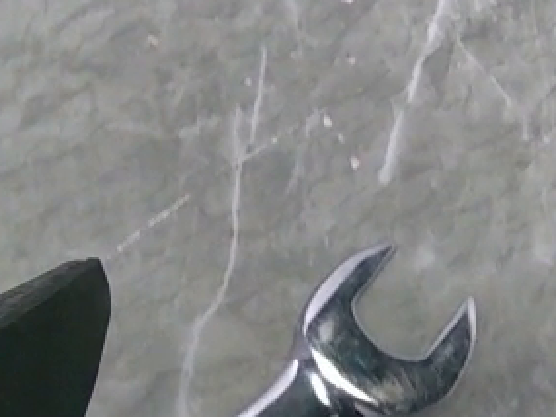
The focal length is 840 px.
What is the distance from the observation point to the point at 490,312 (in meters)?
0.24

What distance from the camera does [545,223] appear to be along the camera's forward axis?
0.25 metres

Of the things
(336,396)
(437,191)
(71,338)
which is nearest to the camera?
(71,338)

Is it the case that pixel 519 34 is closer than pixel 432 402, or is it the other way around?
pixel 432 402

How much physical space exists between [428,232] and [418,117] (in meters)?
0.04

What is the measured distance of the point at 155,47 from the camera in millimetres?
269

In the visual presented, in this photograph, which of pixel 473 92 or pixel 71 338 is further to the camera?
pixel 473 92

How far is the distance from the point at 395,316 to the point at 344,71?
3.15 inches

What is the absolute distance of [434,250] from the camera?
0.818 ft

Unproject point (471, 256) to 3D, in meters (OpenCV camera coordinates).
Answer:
(0.058, 0.014, 0.249)

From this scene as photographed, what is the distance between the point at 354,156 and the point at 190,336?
0.07m

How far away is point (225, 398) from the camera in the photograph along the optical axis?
23.7 centimetres

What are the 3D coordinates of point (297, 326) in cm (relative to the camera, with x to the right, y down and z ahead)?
(0.6, 3.3, 23.9)

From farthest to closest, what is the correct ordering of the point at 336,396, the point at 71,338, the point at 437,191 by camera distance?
the point at 437,191
the point at 336,396
the point at 71,338

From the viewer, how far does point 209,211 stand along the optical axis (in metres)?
0.25

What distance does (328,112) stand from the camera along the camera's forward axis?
263 mm

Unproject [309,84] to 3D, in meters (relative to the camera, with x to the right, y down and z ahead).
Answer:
(0.011, -0.039, 0.266)

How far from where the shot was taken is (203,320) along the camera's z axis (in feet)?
0.80

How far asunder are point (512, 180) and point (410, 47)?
0.06 metres

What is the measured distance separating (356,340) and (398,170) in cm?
5.5

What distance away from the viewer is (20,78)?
266 mm
